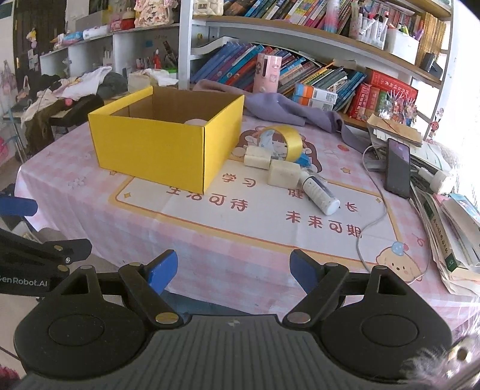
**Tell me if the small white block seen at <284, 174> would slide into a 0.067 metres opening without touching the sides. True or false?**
True

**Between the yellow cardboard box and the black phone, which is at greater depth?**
The black phone

